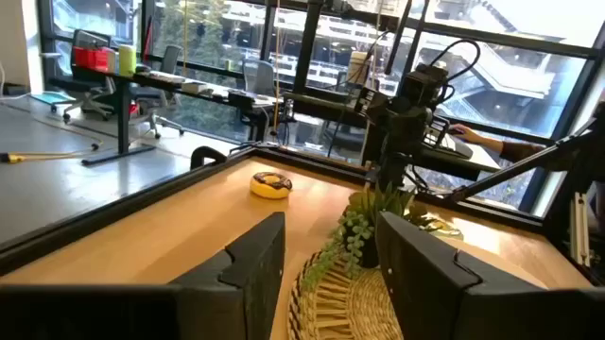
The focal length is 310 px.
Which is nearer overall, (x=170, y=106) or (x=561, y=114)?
(x=561, y=114)

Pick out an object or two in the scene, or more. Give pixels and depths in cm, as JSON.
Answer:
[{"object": "brown donut", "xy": [271, 184], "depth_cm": 59.7}]

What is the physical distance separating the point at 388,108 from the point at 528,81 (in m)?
2.734

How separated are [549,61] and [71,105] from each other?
17.970 ft

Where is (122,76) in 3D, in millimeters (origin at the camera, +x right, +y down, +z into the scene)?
(-1436, -758, 2381)

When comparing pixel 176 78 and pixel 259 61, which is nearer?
pixel 176 78

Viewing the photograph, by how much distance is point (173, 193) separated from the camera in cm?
53.6

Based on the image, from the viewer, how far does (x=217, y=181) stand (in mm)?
626

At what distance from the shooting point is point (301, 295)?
13.81 inches

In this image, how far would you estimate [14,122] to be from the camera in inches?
132.40

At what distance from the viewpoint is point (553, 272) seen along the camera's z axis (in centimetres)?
52.7

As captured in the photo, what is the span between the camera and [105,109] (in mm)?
4131

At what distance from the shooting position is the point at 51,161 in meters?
2.649

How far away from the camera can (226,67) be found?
3.807 metres

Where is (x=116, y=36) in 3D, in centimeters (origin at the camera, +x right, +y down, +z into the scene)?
(-252.7, -184.0, 405.8)

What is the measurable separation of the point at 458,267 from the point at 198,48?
4.346 meters

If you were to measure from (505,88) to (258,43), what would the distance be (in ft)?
8.591

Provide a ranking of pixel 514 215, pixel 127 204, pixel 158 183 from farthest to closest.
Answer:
pixel 514 215
pixel 158 183
pixel 127 204
